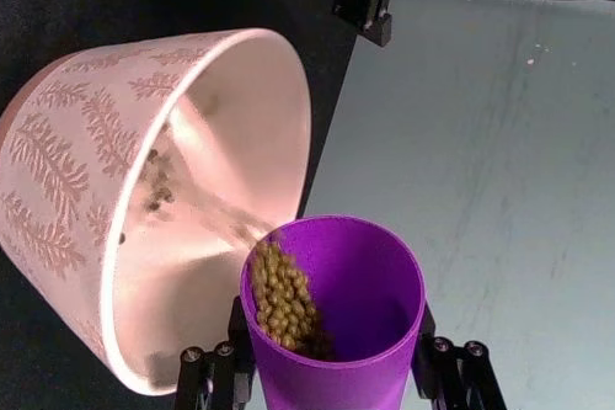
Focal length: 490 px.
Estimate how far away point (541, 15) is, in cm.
74.8
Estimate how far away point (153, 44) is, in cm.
16.7
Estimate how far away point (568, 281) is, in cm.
66.3
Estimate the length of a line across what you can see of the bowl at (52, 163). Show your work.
Physical size ≈ 12.3 cm
Edge pixels: (41, 296), (291, 46)
Apparent size = √((291 - 41)² + (296 - 46)²) = 354 px
